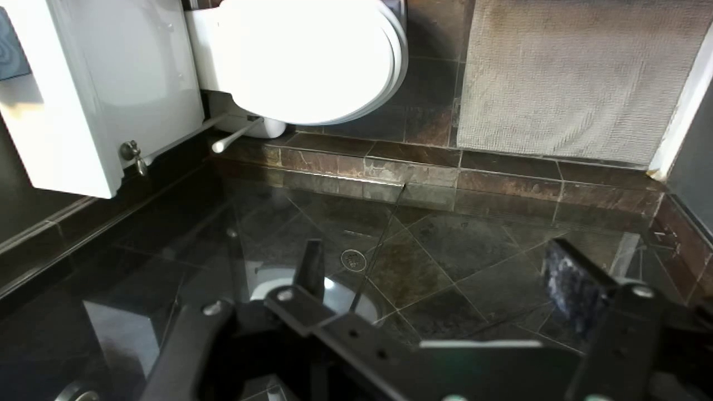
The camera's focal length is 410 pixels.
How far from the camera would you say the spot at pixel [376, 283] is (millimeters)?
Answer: 1099 millimeters.
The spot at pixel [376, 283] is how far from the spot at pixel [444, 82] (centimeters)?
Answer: 67.5 centimeters.
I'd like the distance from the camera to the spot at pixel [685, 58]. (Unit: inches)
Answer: 43.0 inches.
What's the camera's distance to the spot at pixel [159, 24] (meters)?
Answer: 0.979 meters.
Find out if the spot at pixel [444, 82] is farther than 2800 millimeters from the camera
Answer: No.
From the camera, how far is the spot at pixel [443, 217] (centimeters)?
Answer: 134.2 centimeters.
